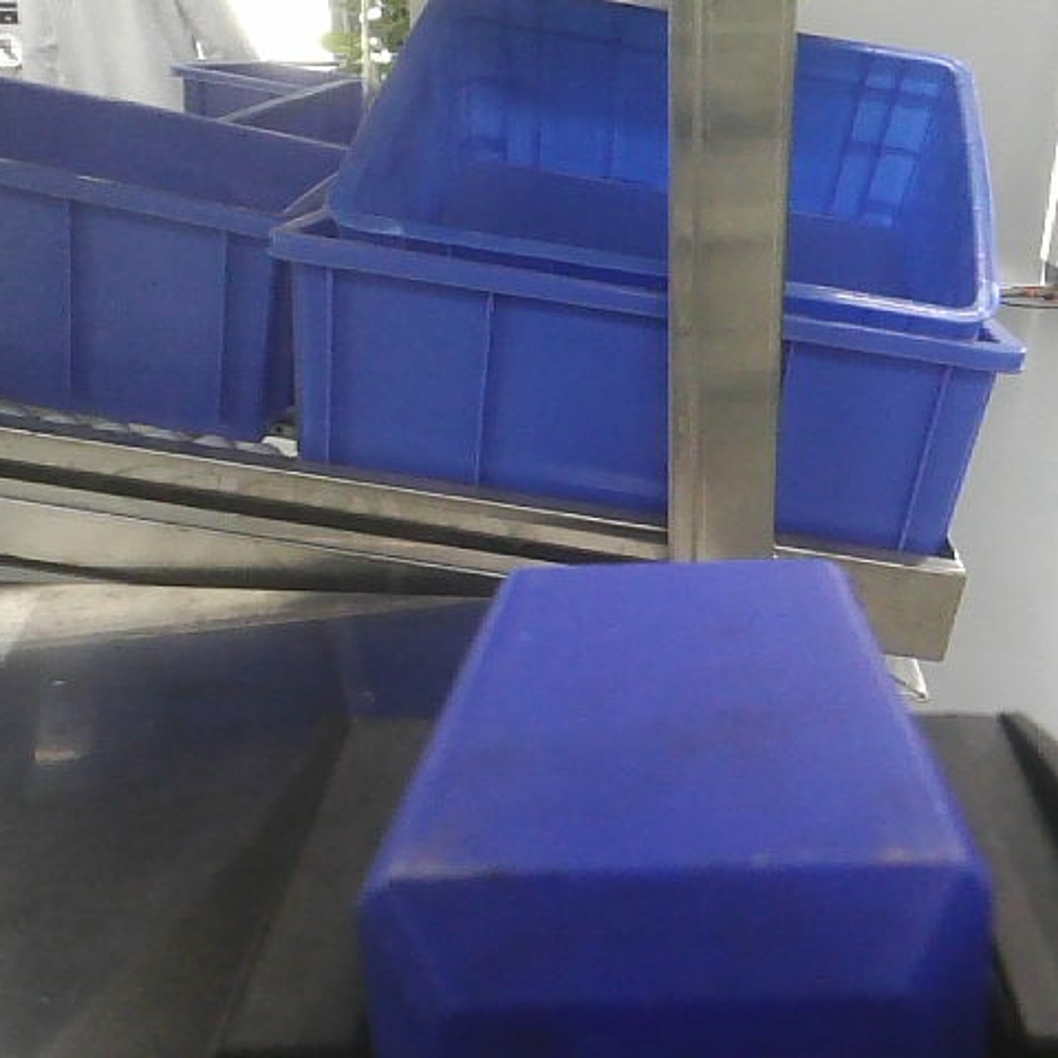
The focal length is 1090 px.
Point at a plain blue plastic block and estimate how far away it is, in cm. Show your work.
Location: (682, 838)
Opposite edges: (400, 810), (957, 810)
Size in the image = 957 − 400 = 557 px
Real size ≈ 3.9 cm
Distance from the camera = focal length × real size ÷ size in the image = 1090 × 3.9 ÷ 557 = 7.6 cm
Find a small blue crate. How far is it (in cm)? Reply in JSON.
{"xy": [501, 375], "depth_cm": 73.1}
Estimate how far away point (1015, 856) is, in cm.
8.9
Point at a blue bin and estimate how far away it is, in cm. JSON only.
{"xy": [128, 296], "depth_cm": 79.4}
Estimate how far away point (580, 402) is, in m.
0.731
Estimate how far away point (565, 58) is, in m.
0.979
